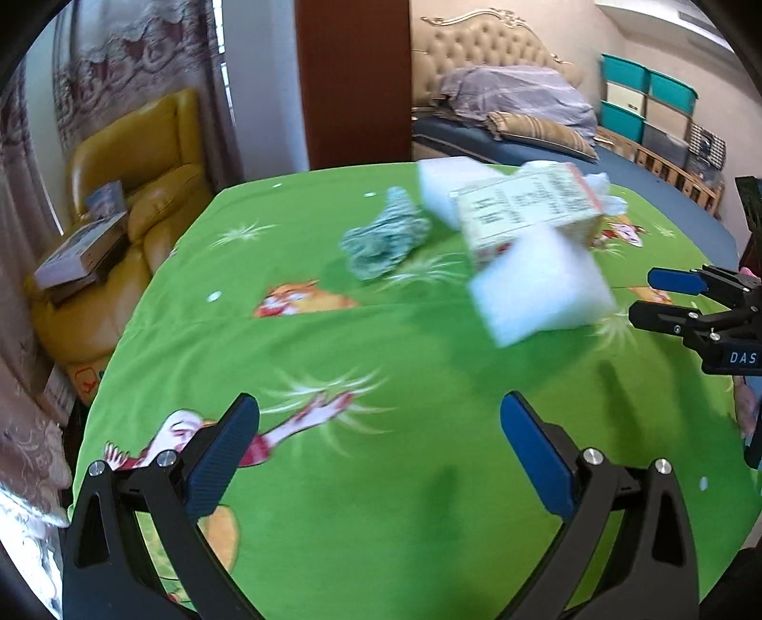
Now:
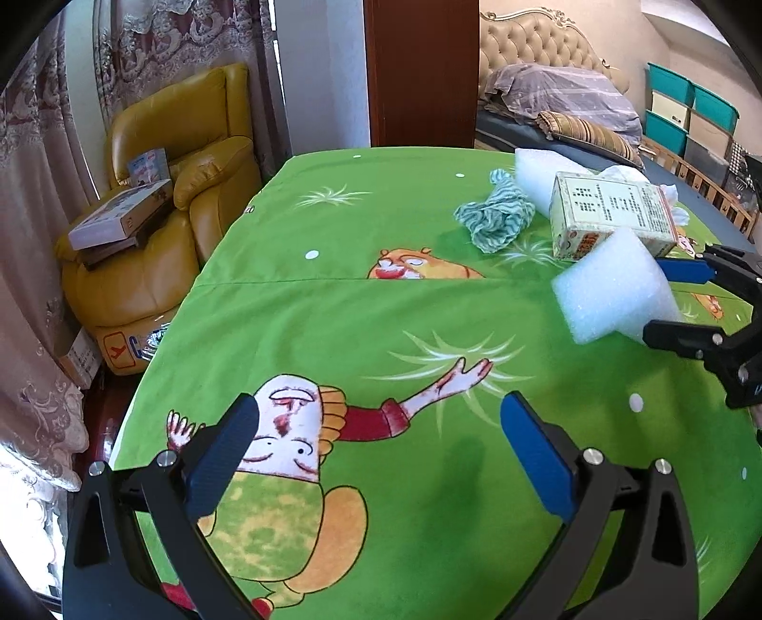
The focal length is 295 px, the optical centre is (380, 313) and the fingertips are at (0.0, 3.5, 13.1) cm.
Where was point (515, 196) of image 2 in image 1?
[401, 215]
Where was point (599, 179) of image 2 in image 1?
[503, 181]
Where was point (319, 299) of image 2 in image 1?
[212, 339]
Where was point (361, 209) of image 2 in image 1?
[264, 244]
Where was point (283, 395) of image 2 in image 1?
[179, 427]
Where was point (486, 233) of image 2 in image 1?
[367, 259]
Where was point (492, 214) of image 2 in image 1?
[372, 239]
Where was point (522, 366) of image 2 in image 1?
[385, 396]
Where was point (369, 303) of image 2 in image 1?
[250, 341]
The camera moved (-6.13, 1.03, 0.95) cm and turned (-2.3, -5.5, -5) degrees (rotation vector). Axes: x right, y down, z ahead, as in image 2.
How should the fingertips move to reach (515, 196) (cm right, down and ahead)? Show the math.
Same point in image 1: (401, 215)
Lens distortion: too large to triangulate
Estimated depth: about 19.8 cm
Right of the camera: about 10.4 cm
Down from the camera: about -9.0 cm
From the fingertips = (right, down, depth) - fingertips = (10.4, -9.0, 19.8) - (0.0, 3.5, 13.1) = (10.4, -12.5, 6.7) cm
Would closing now pinch that exact spot? no
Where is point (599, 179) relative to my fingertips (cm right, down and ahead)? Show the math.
Same point in image 1: (503, 181)
Lens distortion: too large to triangulate
Estimated depth: about 15.4 cm
Right of the camera: about 16.1 cm
Down from the camera: about -9.8 cm
From the fingertips = (right, down, depth) - fingertips = (16.1, -9.8, 15.4) - (0.0, 3.5, 13.1) = (16.1, -13.3, 2.3) cm
Would closing now pinch that exact spot? no
